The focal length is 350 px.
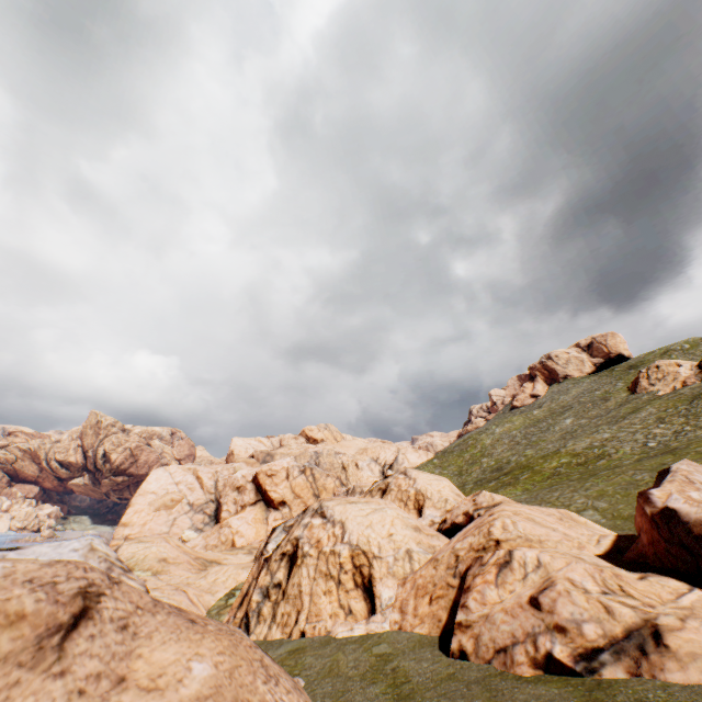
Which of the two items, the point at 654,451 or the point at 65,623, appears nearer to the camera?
the point at 65,623

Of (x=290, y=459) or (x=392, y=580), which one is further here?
(x=290, y=459)

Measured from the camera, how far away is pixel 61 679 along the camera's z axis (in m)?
6.34

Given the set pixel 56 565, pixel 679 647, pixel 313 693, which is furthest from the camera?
pixel 313 693

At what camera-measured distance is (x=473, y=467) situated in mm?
70062

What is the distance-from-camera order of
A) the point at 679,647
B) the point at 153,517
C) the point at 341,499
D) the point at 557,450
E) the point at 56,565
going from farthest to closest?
the point at 153,517 > the point at 557,450 > the point at 341,499 > the point at 56,565 > the point at 679,647

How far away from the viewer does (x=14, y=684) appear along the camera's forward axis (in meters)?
5.97

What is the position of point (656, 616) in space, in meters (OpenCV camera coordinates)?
(6.36, 5.54, 7.31)

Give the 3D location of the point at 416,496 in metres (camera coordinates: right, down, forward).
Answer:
(5.83, 12.98, 31.36)

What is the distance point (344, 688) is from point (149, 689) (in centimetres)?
560

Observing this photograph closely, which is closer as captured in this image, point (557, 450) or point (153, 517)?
point (557, 450)

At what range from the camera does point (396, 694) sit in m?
8.78

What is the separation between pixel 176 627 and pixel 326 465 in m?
68.2

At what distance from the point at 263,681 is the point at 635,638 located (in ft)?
27.2

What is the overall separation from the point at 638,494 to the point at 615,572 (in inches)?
130

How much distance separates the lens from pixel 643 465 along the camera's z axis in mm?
28266

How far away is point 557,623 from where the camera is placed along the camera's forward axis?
26.6ft

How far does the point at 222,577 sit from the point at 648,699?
25799 mm

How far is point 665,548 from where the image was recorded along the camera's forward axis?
989 centimetres

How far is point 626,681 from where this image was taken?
6434mm

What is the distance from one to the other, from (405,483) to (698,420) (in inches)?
1469

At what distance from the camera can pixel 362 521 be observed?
62.7 ft

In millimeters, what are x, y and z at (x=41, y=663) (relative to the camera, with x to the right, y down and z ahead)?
(-5628, 5668, 6375)
